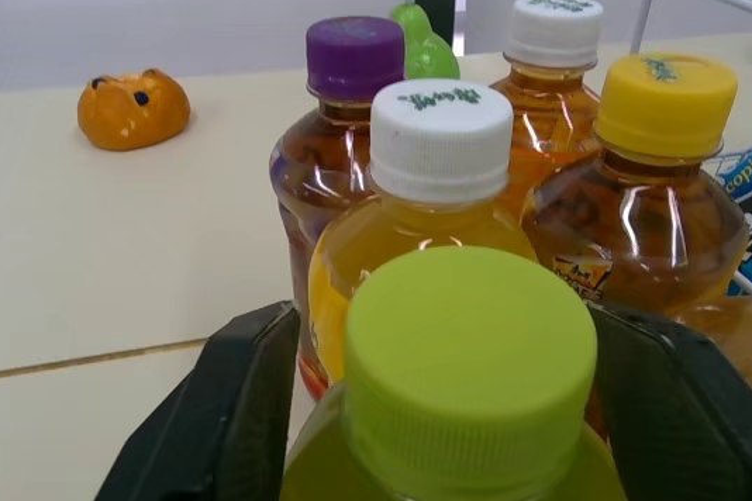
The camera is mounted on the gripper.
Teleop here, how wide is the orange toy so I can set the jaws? roughly 8.2 cm
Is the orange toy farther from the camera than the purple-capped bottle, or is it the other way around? the orange toy
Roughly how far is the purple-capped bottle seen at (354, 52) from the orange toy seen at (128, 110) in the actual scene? roughly 33.5 cm
